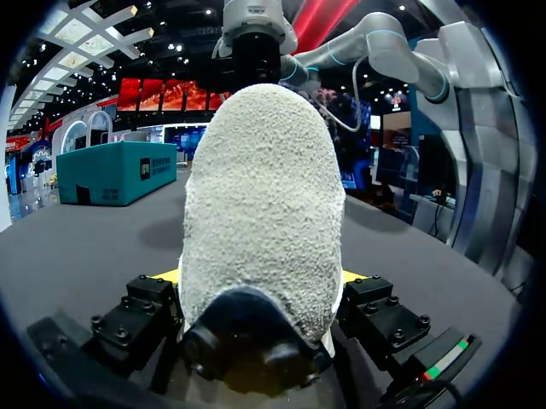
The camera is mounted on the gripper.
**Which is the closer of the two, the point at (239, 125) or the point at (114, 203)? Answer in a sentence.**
Pretty sure it's the point at (239, 125).

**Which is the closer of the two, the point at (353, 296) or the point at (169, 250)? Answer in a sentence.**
Pretty sure it's the point at (353, 296).

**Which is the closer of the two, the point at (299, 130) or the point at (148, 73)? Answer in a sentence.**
Pretty sure it's the point at (299, 130).

